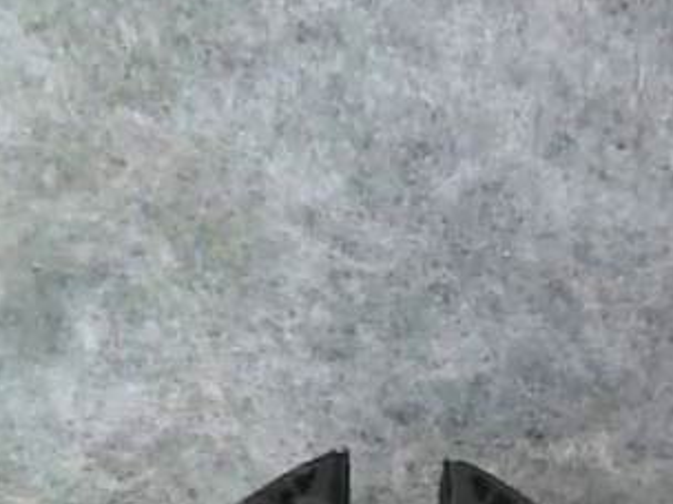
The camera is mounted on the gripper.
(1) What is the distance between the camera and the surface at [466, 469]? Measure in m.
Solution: 0.13
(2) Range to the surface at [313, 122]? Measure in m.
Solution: 0.14
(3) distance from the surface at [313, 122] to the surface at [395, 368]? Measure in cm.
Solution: 4
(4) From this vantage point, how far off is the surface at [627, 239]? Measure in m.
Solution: 0.14
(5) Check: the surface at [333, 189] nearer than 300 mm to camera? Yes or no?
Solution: Yes
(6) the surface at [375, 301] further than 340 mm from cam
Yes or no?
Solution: No
